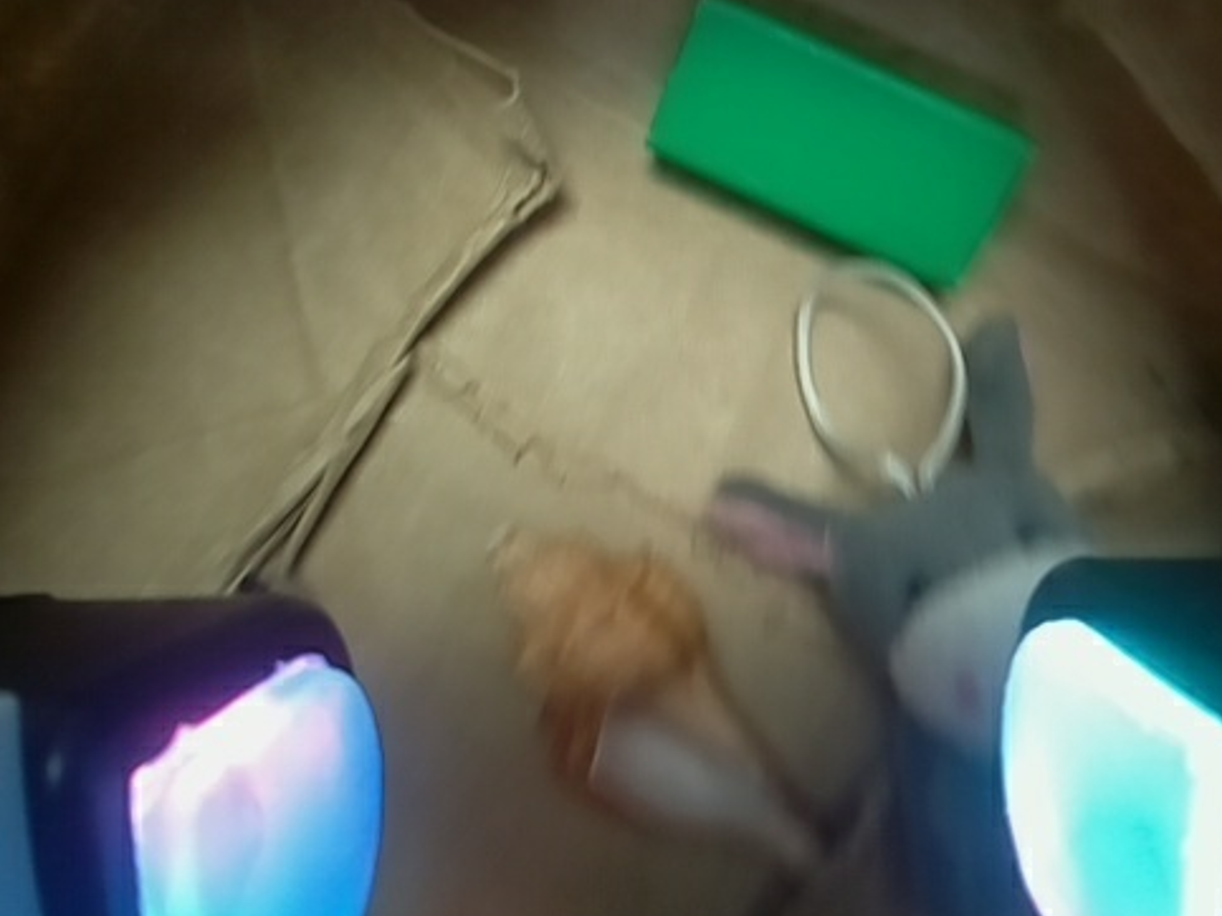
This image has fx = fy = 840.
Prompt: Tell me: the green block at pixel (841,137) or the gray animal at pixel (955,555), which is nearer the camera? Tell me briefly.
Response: The gray animal, by the look of it.

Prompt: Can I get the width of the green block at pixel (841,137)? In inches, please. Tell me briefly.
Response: The green block at pixel (841,137): about 1.1 in.

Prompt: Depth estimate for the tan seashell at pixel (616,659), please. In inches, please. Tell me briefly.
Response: Estimated at 4.7 in.

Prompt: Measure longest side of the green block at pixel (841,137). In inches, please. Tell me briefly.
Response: 2.4 in or so.

